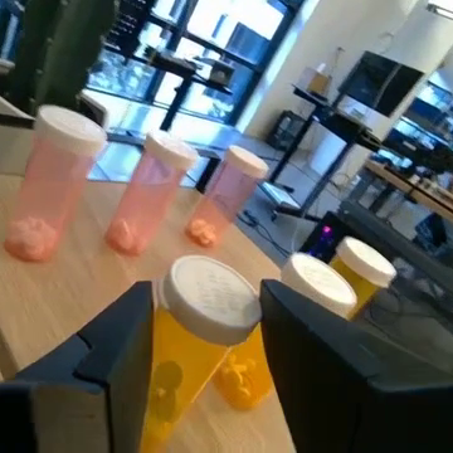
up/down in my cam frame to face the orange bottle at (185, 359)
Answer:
Down, toward the orange bottle at (185, 359).
